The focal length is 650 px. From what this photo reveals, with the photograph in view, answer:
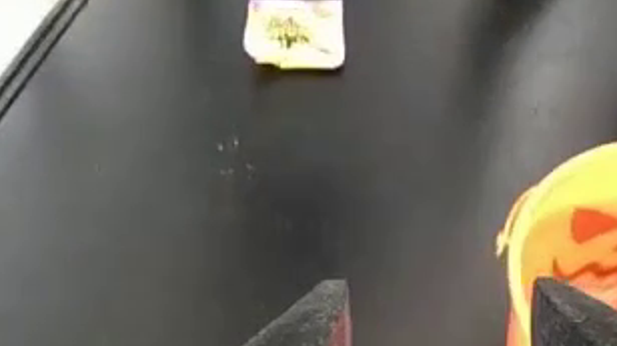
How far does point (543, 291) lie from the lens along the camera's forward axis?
0.316ft

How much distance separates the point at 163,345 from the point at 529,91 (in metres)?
0.298

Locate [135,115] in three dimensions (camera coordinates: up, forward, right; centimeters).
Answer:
(3.9, 46.2, -11.7)

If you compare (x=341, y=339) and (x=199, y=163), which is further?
(x=199, y=163)

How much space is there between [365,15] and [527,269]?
287mm

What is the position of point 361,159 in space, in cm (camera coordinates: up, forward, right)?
(0.9, 42.6, 3.6)

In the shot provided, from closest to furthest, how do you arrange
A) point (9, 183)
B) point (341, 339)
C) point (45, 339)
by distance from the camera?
1. point (341, 339)
2. point (45, 339)
3. point (9, 183)

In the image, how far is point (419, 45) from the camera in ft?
1.615

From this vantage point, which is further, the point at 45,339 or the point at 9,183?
the point at 9,183

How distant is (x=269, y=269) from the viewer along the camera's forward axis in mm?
378

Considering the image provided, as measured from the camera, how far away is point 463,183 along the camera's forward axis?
409mm

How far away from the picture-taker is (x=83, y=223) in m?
0.407

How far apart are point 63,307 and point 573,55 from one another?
388 mm

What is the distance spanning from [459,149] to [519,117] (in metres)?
0.053

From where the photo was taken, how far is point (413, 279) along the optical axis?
36.8 centimetres

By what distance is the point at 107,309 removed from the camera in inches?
14.53

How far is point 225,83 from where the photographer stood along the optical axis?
0.477 meters

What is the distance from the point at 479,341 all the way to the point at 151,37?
33.3 cm

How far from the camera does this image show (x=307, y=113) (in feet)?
1.492

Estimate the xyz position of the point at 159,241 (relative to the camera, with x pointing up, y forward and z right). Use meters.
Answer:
(-0.041, 0.396, -0.087)

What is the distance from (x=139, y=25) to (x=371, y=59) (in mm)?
182

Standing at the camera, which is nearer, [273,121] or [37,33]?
[273,121]

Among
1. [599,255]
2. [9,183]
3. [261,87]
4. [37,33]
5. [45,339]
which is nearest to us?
[599,255]
